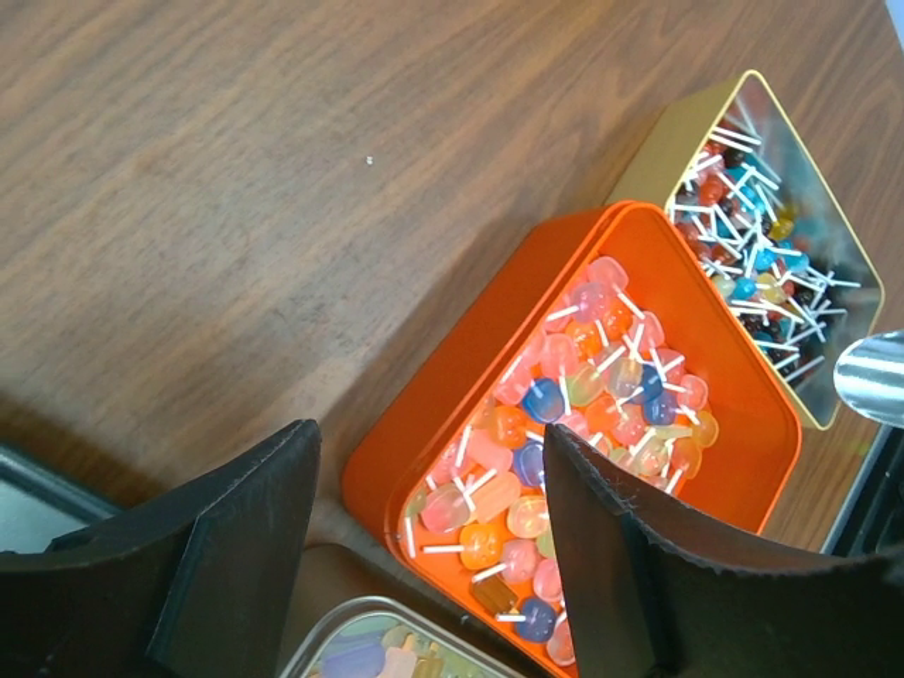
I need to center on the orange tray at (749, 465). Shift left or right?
Right

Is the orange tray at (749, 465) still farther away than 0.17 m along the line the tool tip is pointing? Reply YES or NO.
NO

